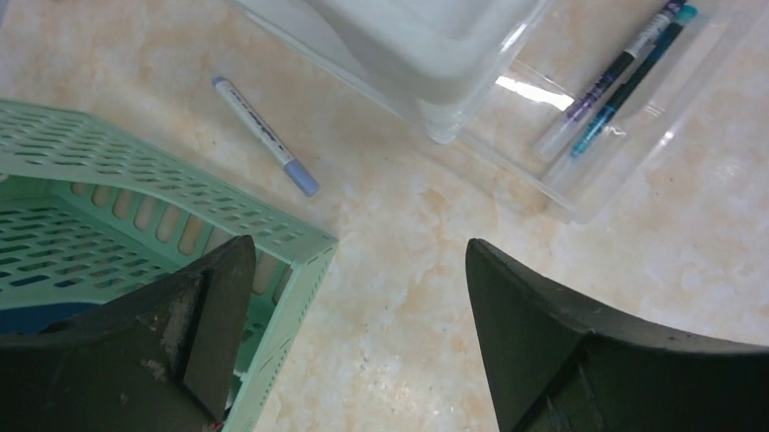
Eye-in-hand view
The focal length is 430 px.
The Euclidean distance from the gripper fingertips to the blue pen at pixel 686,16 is 277 mm.
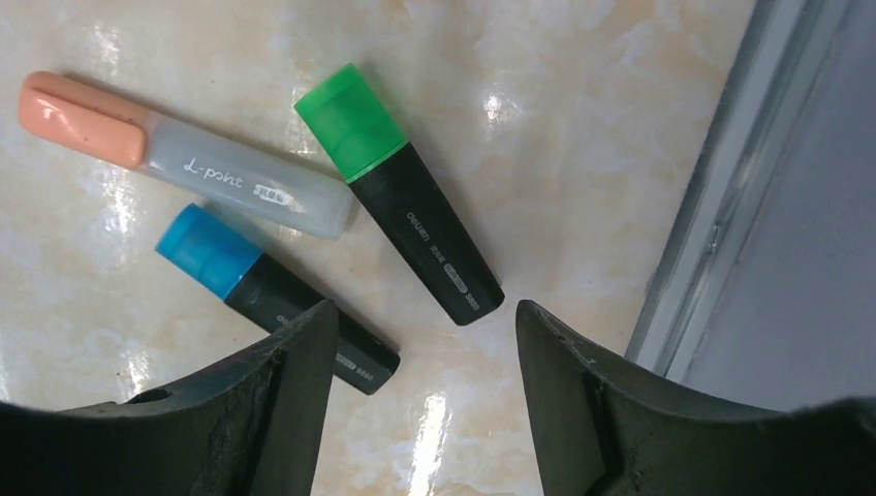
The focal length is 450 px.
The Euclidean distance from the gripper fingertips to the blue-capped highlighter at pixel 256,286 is 72 mm.
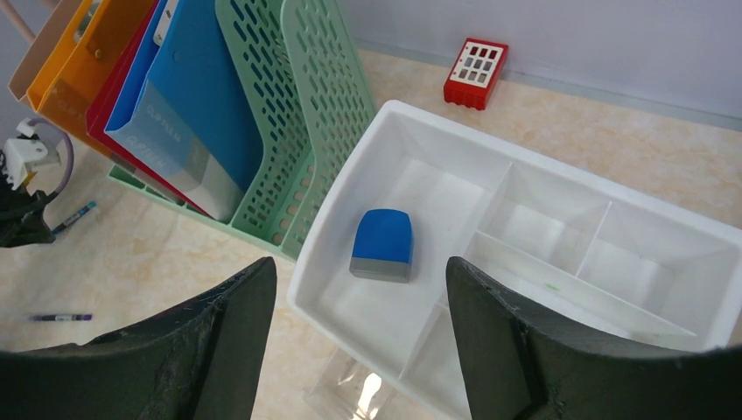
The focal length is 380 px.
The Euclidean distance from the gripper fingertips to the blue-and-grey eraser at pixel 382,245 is 132 mm.
